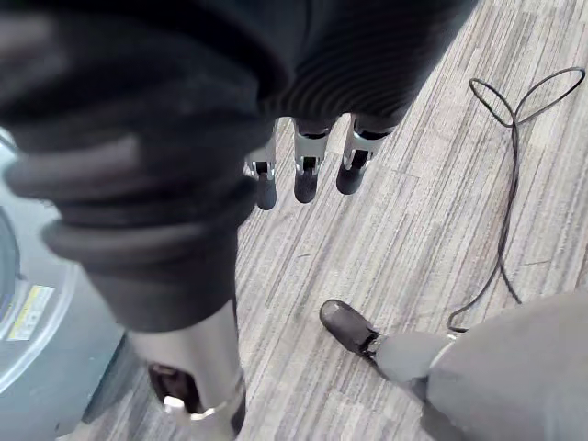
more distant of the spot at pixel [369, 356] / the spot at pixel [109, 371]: spot at pixel [109, 371]
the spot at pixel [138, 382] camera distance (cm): 61.9
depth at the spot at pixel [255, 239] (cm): 65.8
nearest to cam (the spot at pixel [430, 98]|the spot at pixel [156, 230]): spot at pixel [156, 230]
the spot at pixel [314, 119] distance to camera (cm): 8.2
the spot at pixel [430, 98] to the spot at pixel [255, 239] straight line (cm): 53.1
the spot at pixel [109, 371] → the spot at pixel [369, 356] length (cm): 58.0
